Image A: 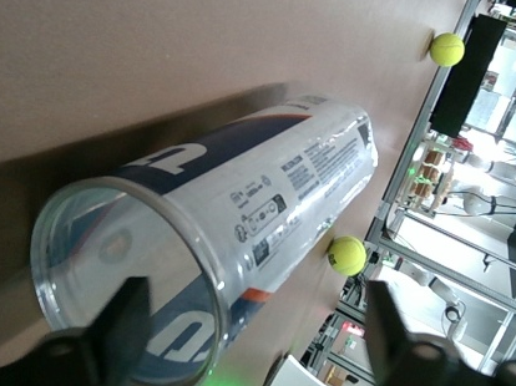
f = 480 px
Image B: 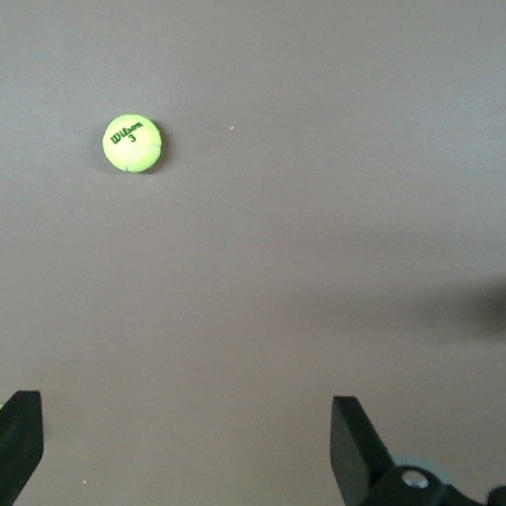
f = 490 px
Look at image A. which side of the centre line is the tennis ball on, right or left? Right.
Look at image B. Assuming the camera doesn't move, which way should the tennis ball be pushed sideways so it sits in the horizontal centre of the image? Right.
